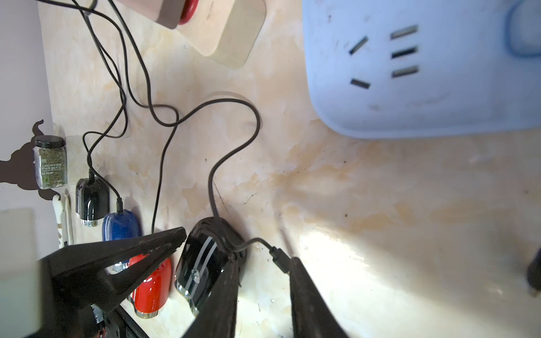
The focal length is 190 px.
> depth from camera for the red shaver at column 152, row 286
Report lengths in centimeters.
20.8
> depth from camera for the pale blue power strip at column 425, row 87
Report lengths in centimeters.
6.5
> How should the TCP move vertically in its camera image, up or down, to point straight at the red shaver at column 152, row 286?
down
